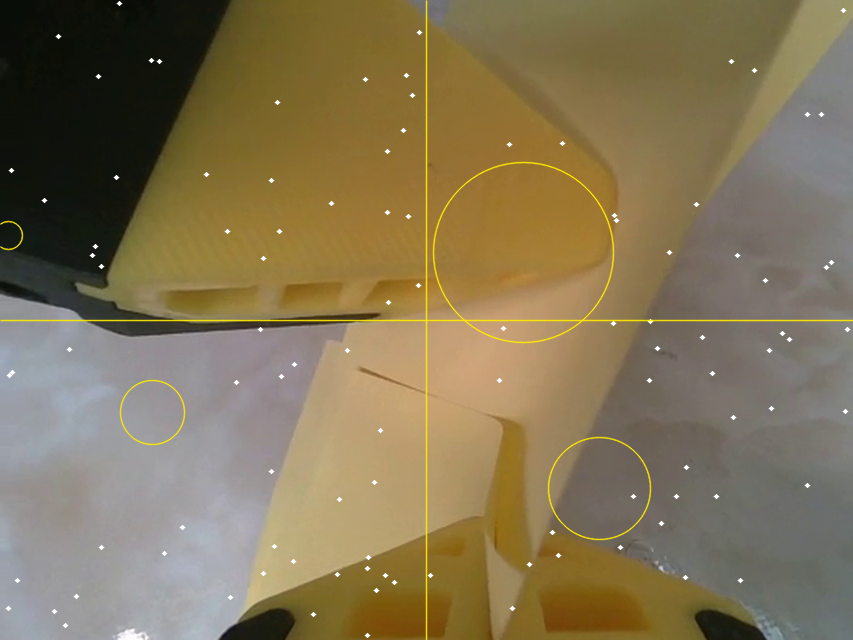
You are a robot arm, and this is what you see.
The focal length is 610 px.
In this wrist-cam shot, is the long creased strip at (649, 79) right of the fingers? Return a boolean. true
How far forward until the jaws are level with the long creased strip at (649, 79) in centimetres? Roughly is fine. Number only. 2
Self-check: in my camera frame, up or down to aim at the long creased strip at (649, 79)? up
